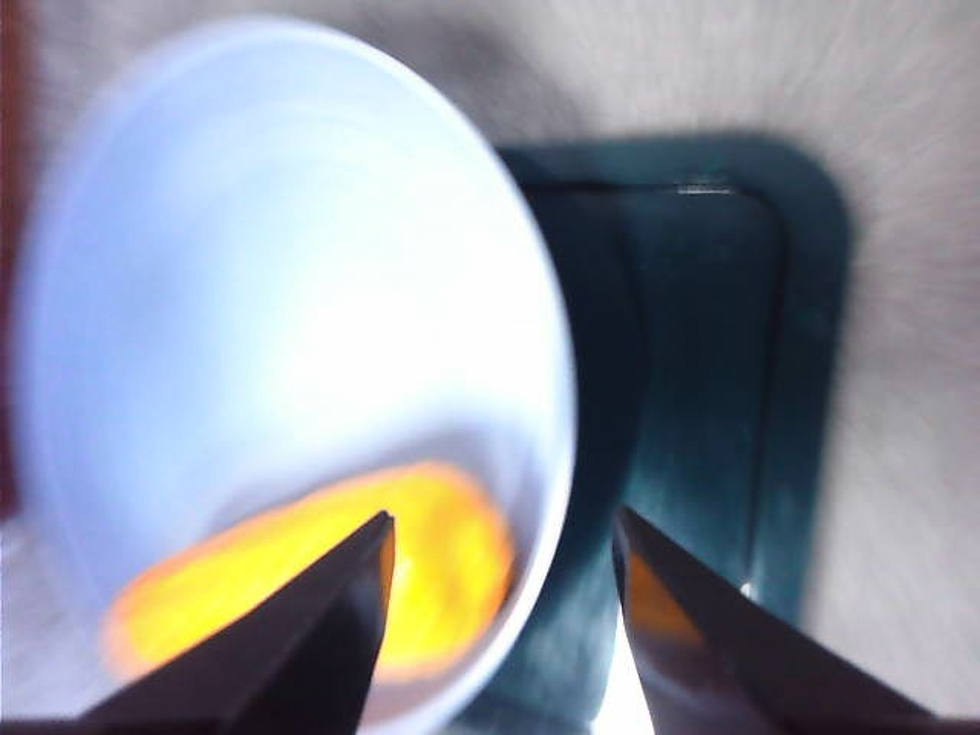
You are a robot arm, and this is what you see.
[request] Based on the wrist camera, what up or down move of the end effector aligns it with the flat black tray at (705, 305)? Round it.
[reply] up: 1 inch
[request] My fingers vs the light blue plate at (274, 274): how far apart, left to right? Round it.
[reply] left: 3 inches
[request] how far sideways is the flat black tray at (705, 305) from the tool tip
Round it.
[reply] right: 2 inches
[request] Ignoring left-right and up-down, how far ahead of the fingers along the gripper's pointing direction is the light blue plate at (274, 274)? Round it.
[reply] 4 inches
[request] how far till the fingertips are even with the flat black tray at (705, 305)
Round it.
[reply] 2 inches
